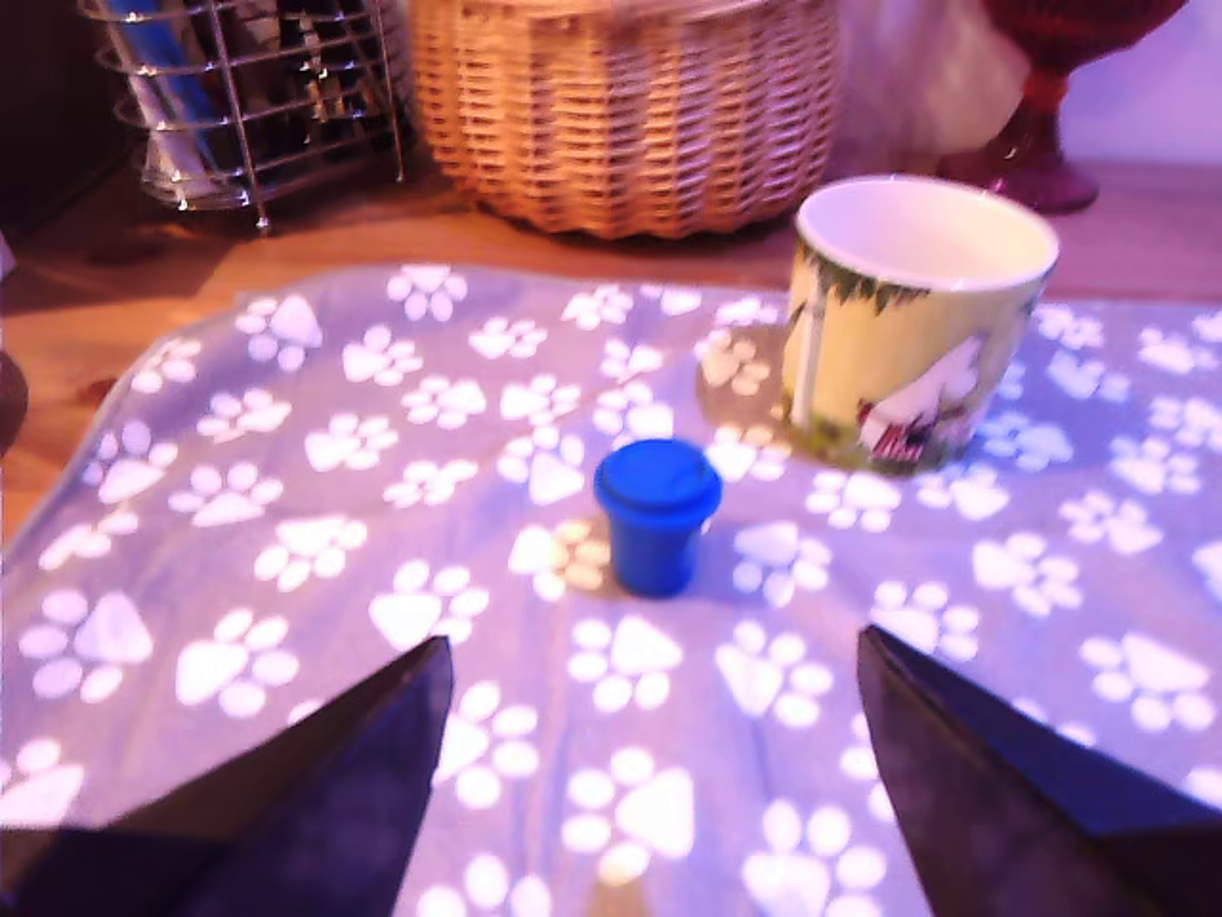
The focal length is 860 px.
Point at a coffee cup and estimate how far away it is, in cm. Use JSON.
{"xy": [915, 318], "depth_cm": 26.0}
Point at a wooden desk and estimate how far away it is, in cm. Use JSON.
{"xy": [115, 287], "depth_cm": 39.9}
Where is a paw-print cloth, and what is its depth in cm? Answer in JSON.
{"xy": [384, 629], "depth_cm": 24.3}
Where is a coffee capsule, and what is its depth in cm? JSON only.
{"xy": [657, 512], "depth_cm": 23.1}
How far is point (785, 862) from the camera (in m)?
0.197
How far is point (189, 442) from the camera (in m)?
0.306
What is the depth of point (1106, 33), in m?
0.439
